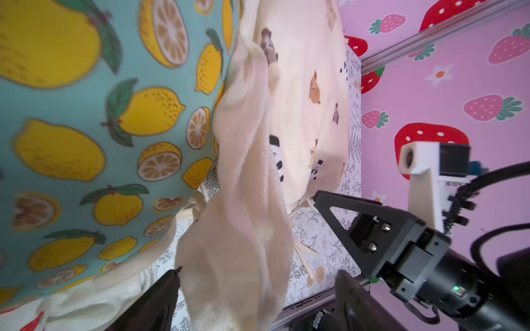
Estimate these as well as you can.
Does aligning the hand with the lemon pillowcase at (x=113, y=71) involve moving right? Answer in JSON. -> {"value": false}
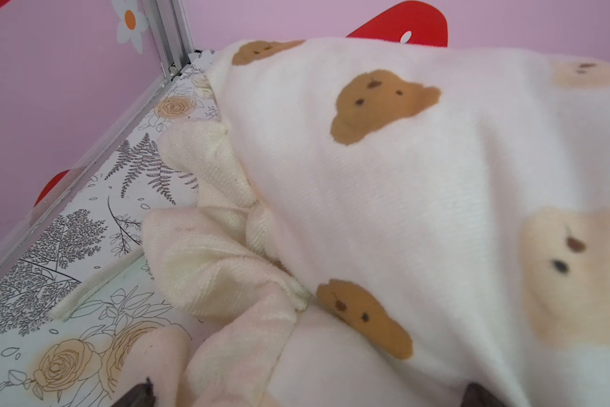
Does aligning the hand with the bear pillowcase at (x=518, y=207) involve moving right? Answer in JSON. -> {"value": true}
